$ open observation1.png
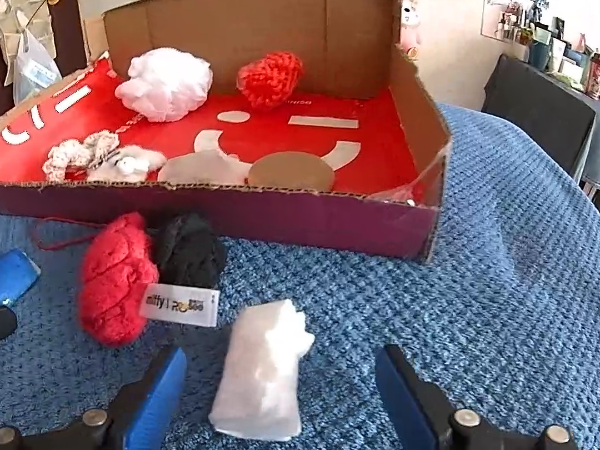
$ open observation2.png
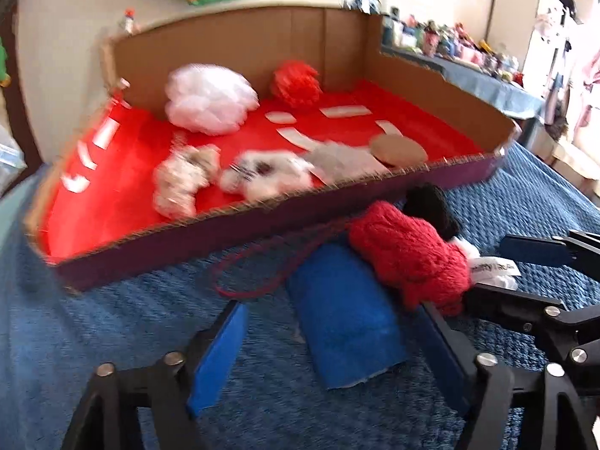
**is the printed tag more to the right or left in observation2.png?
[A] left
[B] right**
[B]

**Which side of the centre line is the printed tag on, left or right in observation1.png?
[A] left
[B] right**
[A]

